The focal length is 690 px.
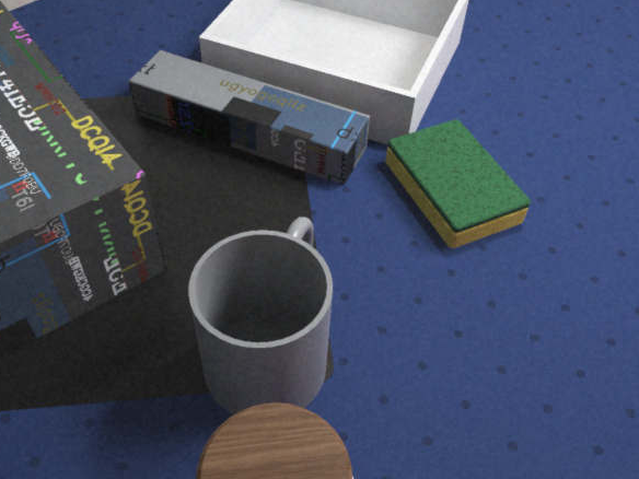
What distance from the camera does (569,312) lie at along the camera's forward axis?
0.458 metres

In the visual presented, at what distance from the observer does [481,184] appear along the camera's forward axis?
497mm

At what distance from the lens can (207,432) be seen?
397 millimetres

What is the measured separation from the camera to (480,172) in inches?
19.87

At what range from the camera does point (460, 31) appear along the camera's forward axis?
62.7cm

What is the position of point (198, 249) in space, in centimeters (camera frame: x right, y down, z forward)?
(-8.4, 0.7, 48.1)

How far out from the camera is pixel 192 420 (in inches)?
15.79

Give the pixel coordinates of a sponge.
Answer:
(456, 183)

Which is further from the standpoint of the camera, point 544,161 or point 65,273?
point 544,161

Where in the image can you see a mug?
(263, 307)

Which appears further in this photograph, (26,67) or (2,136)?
(26,67)

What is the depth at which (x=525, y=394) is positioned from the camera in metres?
0.420

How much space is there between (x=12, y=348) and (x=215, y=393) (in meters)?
0.131

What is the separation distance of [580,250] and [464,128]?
12.6 centimetres

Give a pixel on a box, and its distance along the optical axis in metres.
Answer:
[251, 116], 0.519 metres

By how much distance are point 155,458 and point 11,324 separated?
0.118 metres

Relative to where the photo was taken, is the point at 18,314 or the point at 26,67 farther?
the point at 26,67

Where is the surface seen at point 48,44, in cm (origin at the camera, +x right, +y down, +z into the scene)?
(-24.7, -17.8, 62.6)

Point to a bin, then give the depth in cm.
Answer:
[344, 37], 64.1 cm

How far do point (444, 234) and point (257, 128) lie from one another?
0.523 feet

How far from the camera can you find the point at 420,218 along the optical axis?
1.662 feet
